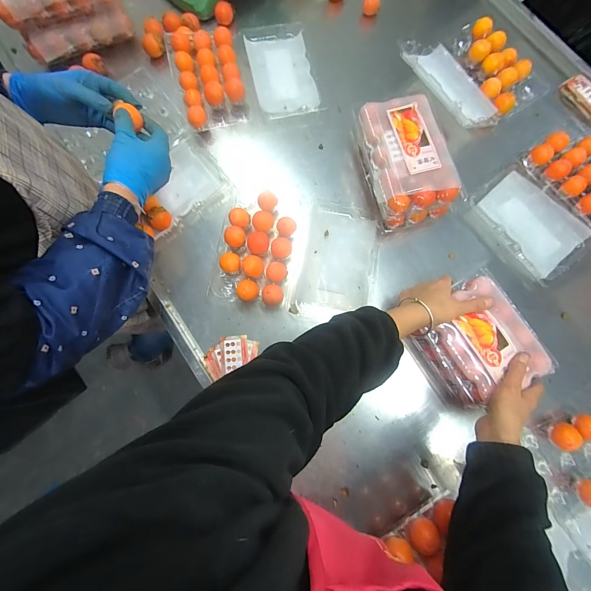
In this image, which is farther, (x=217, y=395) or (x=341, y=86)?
(x=341, y=86)

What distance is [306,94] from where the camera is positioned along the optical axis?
2.143 feet

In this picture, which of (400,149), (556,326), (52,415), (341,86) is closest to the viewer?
(400,149)

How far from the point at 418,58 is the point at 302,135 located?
0.855ft

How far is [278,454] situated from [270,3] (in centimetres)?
103.1

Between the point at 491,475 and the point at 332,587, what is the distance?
312mm

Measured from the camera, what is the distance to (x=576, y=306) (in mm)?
585

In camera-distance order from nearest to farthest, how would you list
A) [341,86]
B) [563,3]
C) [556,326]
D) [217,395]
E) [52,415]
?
[217,395] < [556,326] < [341,86] < [563,3] < [52,415]

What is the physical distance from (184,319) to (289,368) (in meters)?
0.352

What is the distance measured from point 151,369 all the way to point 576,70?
64.02 inches

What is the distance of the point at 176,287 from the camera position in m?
0.579

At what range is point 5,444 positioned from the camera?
3.915 ft

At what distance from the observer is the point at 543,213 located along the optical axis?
0.590 meters

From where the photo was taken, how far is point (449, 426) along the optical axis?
28.70 inches

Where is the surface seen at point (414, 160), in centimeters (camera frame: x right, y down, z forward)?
(20.9, -23.8, 51.0)

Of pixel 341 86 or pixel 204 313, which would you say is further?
pixel 341 86

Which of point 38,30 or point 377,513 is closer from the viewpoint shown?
point 377,513

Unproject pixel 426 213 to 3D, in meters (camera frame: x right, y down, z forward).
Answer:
(0.251, -0.159, 0.561)

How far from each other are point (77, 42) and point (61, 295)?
0.673 m

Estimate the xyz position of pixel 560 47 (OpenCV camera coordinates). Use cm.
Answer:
(61.8, -57.8, 67.2)

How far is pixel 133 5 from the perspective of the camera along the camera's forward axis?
2.331ft

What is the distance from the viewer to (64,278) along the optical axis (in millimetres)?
325

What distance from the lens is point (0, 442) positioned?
46.81 inches
